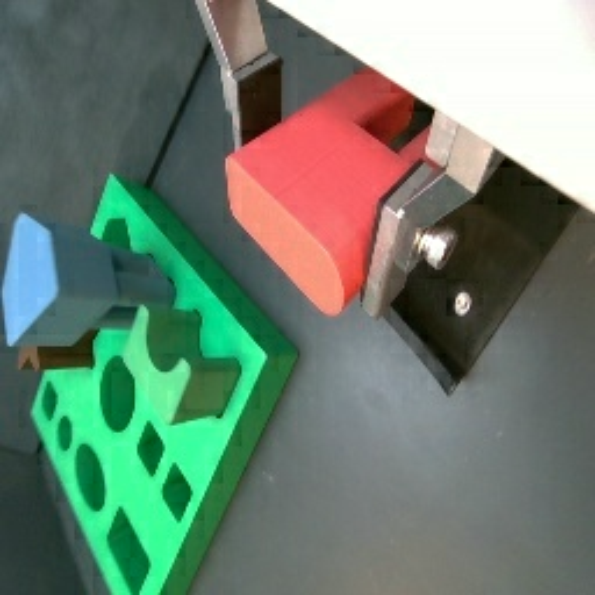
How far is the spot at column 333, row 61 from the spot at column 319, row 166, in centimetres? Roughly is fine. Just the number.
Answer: 19
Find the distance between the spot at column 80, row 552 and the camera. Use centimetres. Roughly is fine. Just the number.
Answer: 43
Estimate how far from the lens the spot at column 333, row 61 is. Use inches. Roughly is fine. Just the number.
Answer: 12
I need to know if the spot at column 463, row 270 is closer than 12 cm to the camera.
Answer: No
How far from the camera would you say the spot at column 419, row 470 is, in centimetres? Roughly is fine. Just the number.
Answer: 25
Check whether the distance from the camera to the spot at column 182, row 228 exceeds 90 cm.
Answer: No
